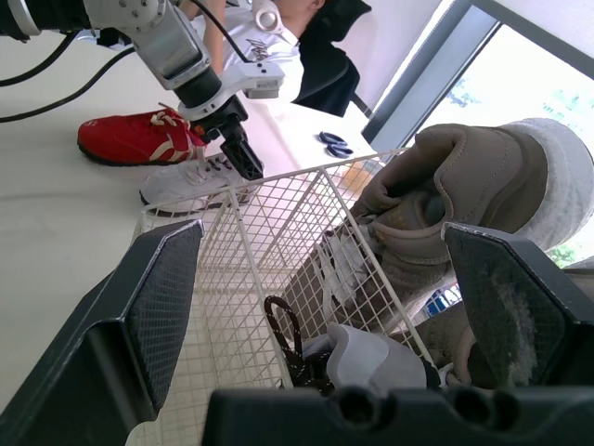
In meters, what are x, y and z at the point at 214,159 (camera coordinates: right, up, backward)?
(-0.105, 0.078, -0.453)

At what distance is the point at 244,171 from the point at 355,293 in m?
0.229

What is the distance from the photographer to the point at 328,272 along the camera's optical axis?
0.924 feet

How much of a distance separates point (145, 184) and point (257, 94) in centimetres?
17.1

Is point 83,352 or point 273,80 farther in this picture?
point 273,80

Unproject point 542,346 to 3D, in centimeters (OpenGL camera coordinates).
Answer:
(4.3, -2.2, -6.4)

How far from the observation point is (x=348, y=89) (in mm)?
1063

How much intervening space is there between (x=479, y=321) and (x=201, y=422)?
0.283m

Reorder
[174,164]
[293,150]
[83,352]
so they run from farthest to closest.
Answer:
1. [293,150]
2. [174,164]
3. [83,352]

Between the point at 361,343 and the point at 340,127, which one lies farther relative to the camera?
the point at 340,127

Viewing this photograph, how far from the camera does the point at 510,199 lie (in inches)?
7.21

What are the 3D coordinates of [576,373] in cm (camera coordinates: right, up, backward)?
(4.6, -2.5, -6.0)

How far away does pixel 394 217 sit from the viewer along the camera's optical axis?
0.752 ft

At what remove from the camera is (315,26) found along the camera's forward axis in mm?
1061

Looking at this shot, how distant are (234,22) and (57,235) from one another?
2.850 ft

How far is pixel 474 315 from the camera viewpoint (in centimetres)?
8.5

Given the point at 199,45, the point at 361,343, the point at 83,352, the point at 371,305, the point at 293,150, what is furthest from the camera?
the point at 293,150

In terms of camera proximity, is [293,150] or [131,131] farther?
[293,150]

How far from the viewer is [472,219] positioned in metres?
0.187

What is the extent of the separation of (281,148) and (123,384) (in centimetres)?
64.2

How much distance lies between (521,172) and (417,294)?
0.101 m

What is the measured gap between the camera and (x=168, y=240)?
7.9cm

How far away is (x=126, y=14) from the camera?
30.2cm
